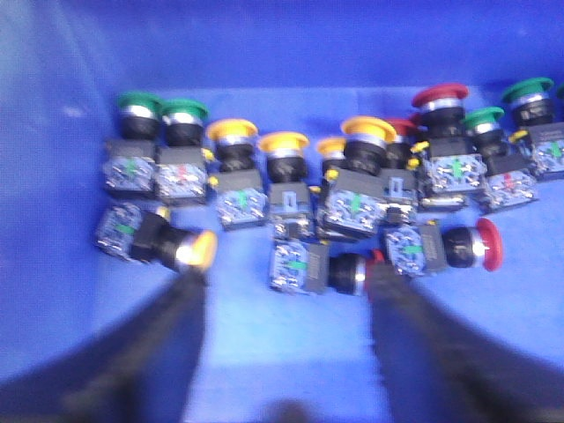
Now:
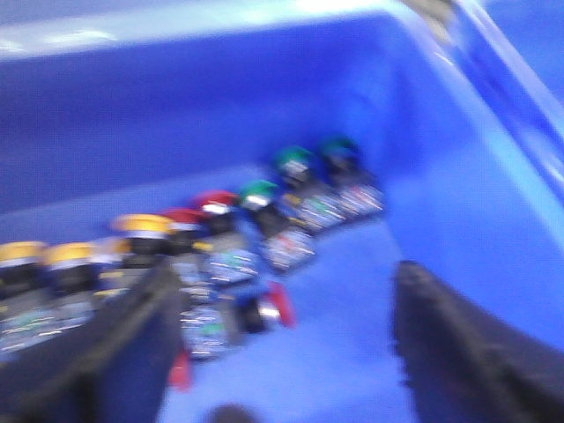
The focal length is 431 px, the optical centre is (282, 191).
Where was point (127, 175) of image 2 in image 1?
[340, 71]
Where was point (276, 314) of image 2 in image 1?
[481, 251]
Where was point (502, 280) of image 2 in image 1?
out of view
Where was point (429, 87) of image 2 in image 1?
out of view
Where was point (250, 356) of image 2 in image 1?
[440, 285]
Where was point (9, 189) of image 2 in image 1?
[231, 65]
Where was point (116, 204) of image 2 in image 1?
[320, 99]
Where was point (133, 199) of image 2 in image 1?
[337, 98]
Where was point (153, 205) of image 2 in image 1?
[356, 109]
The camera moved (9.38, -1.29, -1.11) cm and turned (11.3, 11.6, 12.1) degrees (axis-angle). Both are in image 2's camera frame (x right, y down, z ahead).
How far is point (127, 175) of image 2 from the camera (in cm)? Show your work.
In image 1: (340, 71)
Lens distortion: small
Corrected for the turn = (340, 71) rotated by (-11.3, -11.6, -12.1) degrees = (236, 159)
Disparity in x = 236 - 127 = 109 px
Pixels from centre = 236 - 282 = -46 px
Depth = (focal length × move right - pixels from centre × move ahead) / disparity = (431 × 9.38 - (-46) × (-1.11)) / 109 = (4042.78 - 51.06) / 109 = 3991.72 / 109 = 36.6 cm
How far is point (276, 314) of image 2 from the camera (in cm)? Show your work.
In image 1: (481, 251)
Lens distortion: small
Corrected for the turn = (481, 251) rotated by (-11.3, -11.6, -12.1) degrees = (405, 300)
Disparity in x = 405 - 276 = 129 px
Pixels from centre = 405 - 282 = 123 px
Depth = (focal length × move right - pixels from centre × move ahead) / disparity = (431 × 9.38 - 123 × (-1.11)) / 129 = (4042.78 - (-136.53)) / 129 = 4179.31 / 129 = 32.4 cm
